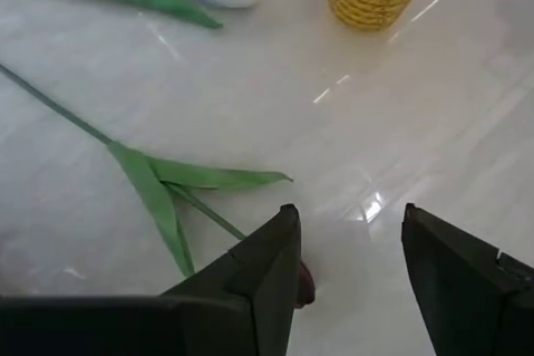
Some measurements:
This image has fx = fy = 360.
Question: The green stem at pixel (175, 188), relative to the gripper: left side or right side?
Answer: Left.

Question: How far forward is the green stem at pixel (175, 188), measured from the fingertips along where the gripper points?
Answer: 122 millimeters.

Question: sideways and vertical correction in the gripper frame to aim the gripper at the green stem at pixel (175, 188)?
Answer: Left 108 millimeters, down 45 millimeters.

